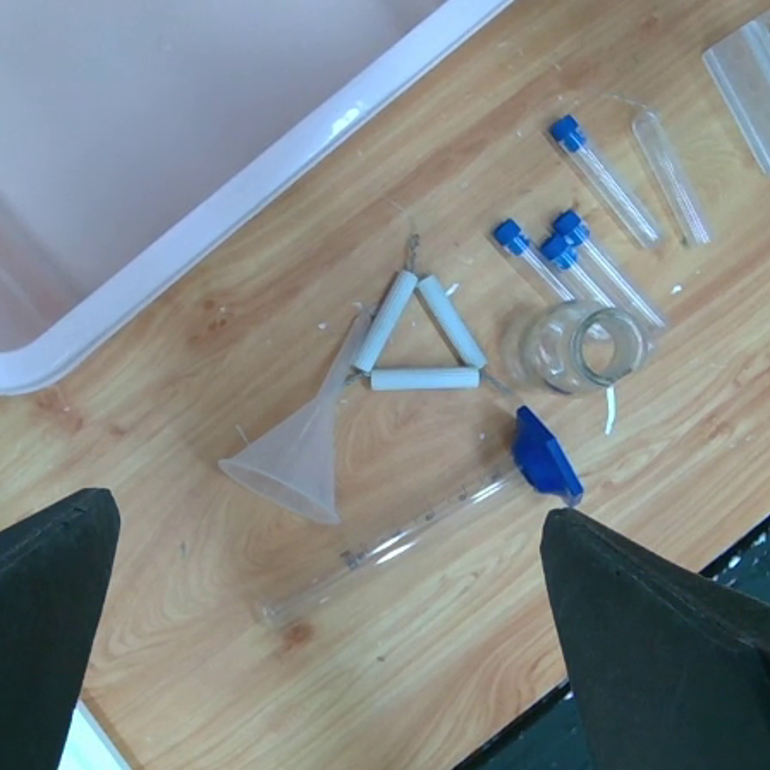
required lateral move for the funnel at [282, 468]: Left
the funnel at [282, 468] approach depth from the jaw tips: 12.2 centimeters
